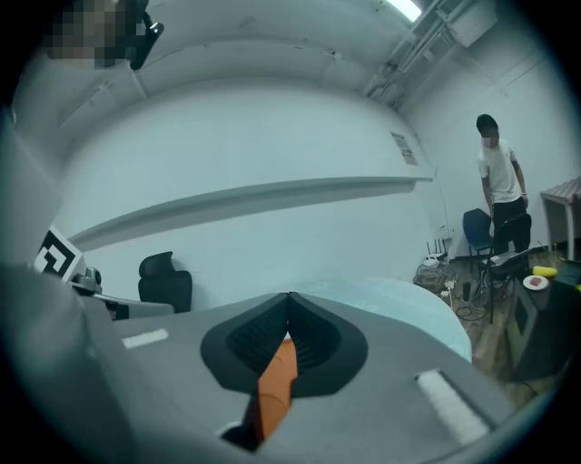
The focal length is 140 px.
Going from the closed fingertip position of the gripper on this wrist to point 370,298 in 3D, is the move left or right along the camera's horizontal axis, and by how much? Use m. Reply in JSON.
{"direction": "right", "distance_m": 0.338}

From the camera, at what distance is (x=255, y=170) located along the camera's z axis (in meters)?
0.93

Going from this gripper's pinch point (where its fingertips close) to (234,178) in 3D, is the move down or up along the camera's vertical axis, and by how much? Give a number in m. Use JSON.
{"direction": "up", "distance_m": 0.407}

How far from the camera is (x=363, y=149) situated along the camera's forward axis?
1.25 metres

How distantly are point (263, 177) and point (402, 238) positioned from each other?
5.407 ft

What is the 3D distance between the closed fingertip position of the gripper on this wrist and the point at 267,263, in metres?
0.93

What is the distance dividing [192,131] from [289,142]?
0.84 meters

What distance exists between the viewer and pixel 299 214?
1.13 m

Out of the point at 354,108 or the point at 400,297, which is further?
the point at 354,108

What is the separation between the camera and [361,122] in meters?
1.37

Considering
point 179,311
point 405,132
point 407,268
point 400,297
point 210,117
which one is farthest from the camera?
point 405,132

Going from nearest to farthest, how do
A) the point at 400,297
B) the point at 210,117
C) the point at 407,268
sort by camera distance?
the point at 400,297 → the point at 210,117 → the point at 407,268

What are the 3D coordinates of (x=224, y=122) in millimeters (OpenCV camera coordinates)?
(-582, -924, 951)

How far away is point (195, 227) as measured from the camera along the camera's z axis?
923 mm

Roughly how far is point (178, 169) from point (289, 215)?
93.7 cm

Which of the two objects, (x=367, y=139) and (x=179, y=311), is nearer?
(x=179, y=311)

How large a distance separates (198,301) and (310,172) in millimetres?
1313

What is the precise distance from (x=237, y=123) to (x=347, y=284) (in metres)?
1.48

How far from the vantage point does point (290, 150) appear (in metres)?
1.03

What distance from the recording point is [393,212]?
1398mm

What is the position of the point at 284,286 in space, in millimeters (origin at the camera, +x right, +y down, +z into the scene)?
(-52, 440, 984)

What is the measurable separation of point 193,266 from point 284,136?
1280 millimetres

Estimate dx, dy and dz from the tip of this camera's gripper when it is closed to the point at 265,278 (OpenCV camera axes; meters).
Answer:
(-0.185, 0.320, 0.866)

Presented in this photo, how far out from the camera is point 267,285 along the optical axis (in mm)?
966

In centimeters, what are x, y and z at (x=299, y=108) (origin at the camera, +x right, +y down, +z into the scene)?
(8.1, -126.8, 116.9)

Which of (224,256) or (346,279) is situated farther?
(224,256)

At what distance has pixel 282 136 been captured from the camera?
3.435ft
